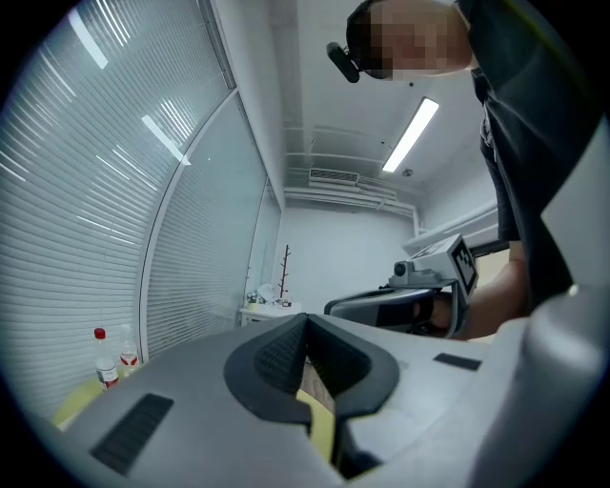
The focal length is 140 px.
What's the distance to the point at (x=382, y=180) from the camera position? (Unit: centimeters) It's 272.1 cm away.
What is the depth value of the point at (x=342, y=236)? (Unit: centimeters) Maybe 291.9 cm.
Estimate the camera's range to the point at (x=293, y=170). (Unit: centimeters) 275.0 cm, roughly.
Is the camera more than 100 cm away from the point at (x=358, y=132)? yes
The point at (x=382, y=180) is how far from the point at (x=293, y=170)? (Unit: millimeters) My estimate is 1915 mm.
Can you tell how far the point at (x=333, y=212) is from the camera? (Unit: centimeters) That's 304.9 cm.
